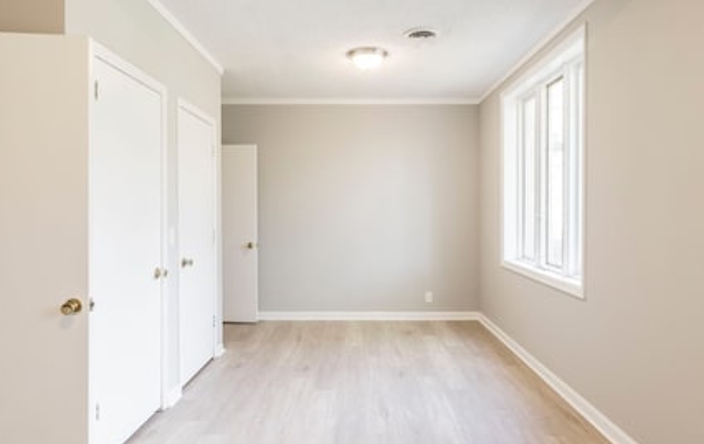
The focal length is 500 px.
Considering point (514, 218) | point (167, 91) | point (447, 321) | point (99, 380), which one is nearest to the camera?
point (99, 380)

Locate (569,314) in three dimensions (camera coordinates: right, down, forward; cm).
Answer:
(144, 61, 324)

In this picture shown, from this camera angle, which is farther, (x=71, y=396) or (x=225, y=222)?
(x=225, y=222)

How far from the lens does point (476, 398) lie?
131 inches

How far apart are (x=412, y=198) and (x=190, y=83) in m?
2.86

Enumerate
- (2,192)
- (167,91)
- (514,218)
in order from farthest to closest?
(514,218) > (167,91) > (2,192)

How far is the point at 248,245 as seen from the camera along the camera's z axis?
18.0 feet

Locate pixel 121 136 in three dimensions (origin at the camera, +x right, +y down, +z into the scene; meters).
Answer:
(-1.18, -0.44, 2.63)

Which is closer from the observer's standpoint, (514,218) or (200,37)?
(200,37)

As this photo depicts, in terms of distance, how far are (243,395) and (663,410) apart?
250cm

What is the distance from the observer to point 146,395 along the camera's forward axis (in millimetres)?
2951

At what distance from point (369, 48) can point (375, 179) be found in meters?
2.05

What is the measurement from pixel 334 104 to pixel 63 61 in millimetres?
3851

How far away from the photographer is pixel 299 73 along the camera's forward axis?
4633 mm

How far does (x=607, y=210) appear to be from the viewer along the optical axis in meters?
2.74

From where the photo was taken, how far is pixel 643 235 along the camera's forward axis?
2.38 m

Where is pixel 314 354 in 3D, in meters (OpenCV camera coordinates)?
(-0.32, 1.17, 4.42)

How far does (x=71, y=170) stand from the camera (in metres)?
2.05

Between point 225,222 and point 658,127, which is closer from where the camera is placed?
point 658,127

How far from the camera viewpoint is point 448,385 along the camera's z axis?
3585 mm

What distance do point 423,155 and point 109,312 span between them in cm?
396

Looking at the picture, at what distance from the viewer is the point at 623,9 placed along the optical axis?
2.55 metres

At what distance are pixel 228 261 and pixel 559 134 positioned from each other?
11.7 feet
